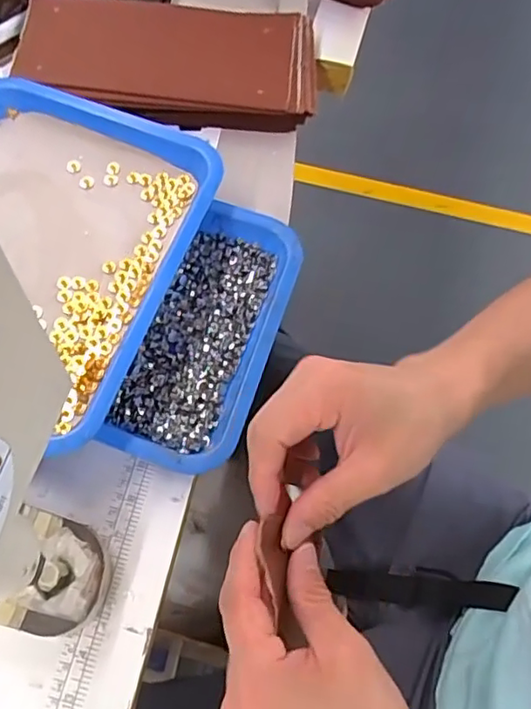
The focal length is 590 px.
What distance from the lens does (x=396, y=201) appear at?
4.710 ft

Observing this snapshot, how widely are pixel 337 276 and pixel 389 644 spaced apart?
3.363 feet

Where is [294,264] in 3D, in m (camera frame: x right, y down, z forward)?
(0.021, -0.070, 0.469)

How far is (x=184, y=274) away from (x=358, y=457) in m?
0.232

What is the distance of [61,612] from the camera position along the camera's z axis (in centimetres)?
34.2

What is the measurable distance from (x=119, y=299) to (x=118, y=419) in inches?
3.55

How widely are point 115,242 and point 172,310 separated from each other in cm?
7.0

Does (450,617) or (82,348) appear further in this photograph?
(450,617)

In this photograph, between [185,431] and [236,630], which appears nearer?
[236,630]

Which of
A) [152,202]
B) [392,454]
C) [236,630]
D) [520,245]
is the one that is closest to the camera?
[236,630]

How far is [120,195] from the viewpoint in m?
0.476

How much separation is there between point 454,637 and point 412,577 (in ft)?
0.232

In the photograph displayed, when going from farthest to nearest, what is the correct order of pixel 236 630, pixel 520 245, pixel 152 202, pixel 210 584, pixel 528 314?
pixel 520 245 → pixel 210 584 → pixel 152 202 → pixel 528 314 → pixel 236 630

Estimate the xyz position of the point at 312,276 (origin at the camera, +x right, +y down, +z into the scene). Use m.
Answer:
(0.108, -0.189, 1.447)

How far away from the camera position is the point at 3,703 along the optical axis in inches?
13.53

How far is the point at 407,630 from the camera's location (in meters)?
0.532

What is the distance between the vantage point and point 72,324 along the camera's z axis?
1.373 ft

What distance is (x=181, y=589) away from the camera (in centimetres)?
84.3

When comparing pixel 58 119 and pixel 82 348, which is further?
pixel 58 119

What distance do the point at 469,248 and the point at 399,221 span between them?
7.26 inches

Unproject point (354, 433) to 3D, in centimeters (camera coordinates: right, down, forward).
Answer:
(4.5, 4.2, 31.1)

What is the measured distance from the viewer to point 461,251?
56.74 inches

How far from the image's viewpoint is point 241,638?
0.266 meters
